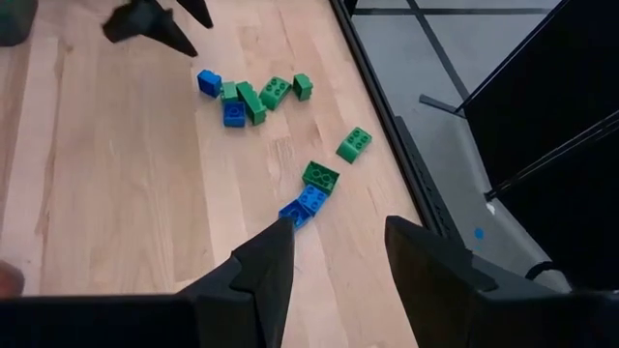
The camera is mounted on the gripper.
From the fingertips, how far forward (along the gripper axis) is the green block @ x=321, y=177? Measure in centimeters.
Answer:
Approx. 32.4 centimeters.
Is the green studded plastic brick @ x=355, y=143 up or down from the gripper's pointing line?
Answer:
Move the gripper down.
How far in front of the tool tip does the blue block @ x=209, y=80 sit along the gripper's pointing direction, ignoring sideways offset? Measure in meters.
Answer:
That'd be 0.409 meters.
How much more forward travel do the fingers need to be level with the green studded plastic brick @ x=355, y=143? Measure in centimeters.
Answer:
Roughly 38.2 centimeters.
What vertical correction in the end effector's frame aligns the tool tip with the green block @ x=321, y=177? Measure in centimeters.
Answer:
Shift 10.3 centimeters down.
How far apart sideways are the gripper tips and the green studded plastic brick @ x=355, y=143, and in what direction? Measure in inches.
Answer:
2.3 inches to the right, more or less.
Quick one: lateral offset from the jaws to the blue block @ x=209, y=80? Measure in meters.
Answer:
0.170 meters to the left, approximately.
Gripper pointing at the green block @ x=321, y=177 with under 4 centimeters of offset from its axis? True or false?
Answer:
false
